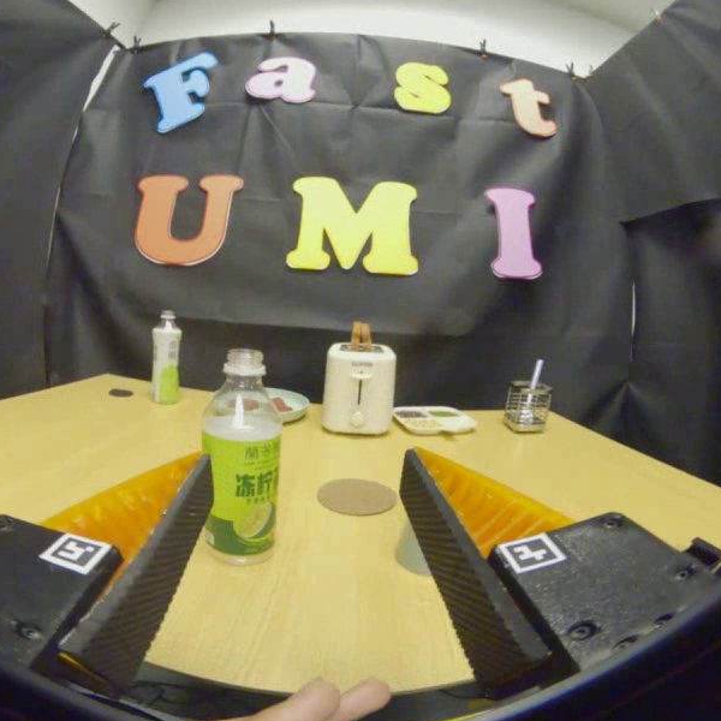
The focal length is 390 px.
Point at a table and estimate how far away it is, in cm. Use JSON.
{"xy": [13, 452], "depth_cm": 35.4}
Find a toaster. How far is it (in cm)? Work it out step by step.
Position in the image: (358, 388)
Opposite edges: (324, 376), (394, 381)
Span in the image = √((394 - 324)² + (381 - 376)²) = 70 px
True span ≈ 12.3 cm
Depth = focal length × true span / span in the image = 390 × 12.3 / 70 = 68.5 cm
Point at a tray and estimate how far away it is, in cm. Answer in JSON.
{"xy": [434, 419], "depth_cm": 71.8}
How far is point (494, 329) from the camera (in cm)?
95.5
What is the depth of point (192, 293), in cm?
100.1
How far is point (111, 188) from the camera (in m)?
1.012
